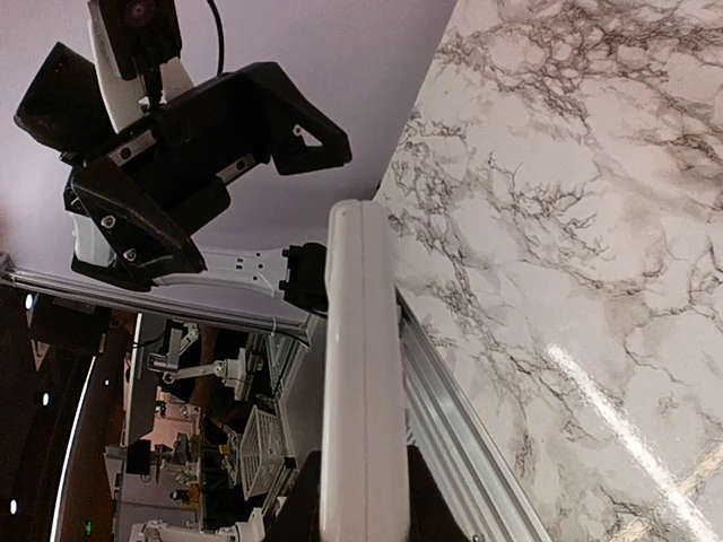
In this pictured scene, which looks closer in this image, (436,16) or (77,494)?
(436,16)

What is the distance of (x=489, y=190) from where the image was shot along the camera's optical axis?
411mm

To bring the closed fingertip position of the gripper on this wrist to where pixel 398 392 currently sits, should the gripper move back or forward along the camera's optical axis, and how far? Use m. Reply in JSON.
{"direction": "back", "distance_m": 0.018}

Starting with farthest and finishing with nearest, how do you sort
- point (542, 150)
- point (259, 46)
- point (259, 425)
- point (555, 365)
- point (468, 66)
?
1. point (259, 425)
2. point (259, 46)
3. point (468, 66)
4. point (542, 150)
5. point (555, 365)

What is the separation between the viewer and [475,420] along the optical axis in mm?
362

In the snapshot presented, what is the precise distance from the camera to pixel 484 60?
452 millimetres

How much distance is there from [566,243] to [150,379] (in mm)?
999

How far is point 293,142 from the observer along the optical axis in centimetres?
20.6

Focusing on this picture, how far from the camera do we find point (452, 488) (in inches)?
14.23

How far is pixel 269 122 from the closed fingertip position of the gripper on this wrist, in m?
0.170

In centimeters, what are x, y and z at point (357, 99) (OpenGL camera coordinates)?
(0.9, 30.4, -66.0)

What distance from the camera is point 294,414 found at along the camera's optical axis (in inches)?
33.80

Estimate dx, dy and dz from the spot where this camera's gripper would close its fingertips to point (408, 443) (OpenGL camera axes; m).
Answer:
(0.067, -0.166, -0.355)

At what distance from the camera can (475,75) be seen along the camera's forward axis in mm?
466

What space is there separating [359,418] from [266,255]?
0.477 m

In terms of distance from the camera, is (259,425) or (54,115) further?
(259,425)

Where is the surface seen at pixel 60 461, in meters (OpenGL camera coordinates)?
(-3.524, -2.326, -3.381)

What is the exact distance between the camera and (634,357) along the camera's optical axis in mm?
226

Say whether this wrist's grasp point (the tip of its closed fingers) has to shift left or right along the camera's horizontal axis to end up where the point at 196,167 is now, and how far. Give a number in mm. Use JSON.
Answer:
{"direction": "left", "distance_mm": 90}

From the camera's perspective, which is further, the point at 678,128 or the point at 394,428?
the point at 678,128

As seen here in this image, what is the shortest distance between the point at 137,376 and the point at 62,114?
0.830 meters

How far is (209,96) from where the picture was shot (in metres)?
0.179

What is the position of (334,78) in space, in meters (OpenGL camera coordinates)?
(-0.031, 0.334, -0.631)

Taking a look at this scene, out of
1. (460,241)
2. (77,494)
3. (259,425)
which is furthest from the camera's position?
(77,494)

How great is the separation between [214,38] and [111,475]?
146.52 inches

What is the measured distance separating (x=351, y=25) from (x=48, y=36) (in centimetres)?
54.3

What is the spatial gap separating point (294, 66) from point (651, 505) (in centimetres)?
73.1
